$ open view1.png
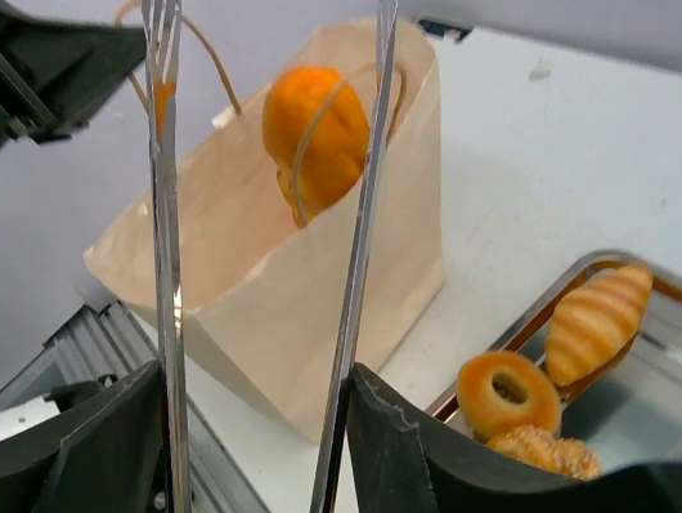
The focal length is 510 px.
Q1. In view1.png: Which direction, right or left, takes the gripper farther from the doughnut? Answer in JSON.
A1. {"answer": "left"}

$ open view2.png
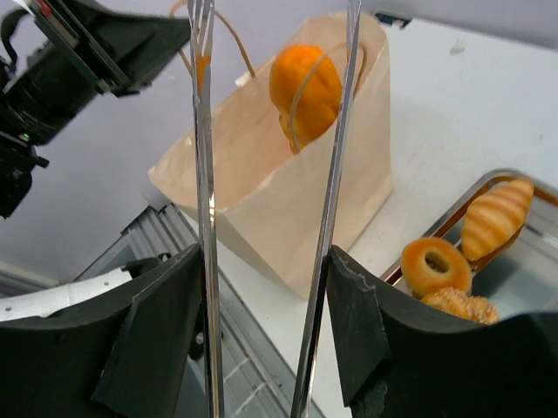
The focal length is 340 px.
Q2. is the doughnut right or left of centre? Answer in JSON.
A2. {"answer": "right"}

